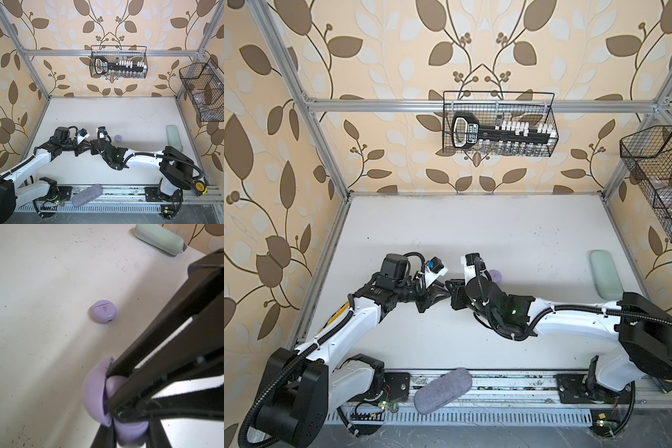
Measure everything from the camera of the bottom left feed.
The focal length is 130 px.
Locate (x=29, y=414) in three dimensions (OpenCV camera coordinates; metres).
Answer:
(-0.108, 0.099, 0.196)

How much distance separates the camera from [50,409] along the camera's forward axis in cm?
20.1

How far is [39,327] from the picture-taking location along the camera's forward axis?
0.866 ft

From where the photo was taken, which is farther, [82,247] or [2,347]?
[82,247]

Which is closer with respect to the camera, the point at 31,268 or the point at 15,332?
the point at 15,332

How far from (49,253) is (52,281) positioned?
0.340ft

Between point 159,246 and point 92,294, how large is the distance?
32.7cm

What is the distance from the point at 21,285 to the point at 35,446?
0.902 feet

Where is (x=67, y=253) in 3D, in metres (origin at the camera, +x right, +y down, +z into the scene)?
(-0.116, -0.209, 0.387)

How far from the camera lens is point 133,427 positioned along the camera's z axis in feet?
0.224

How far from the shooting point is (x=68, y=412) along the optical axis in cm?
20.0

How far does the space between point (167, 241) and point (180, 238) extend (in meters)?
0.054

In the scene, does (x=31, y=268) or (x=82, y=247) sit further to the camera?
(x=82, y=247)

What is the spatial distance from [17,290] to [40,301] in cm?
5.4

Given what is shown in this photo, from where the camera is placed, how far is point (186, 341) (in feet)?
0.156

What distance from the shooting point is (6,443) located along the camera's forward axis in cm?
18.0

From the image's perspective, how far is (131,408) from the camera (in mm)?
64

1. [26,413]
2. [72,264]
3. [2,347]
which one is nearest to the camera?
[26,413]

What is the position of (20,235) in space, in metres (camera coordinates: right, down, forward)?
(-0.240, -0.250, 0.401)

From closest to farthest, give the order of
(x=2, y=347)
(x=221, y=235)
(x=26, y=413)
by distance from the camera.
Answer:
1. (x=26, y=413)
2. (x=2, y=347)
3. (x=221, y=235)

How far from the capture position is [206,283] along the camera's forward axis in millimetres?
59

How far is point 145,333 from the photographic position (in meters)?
0.072
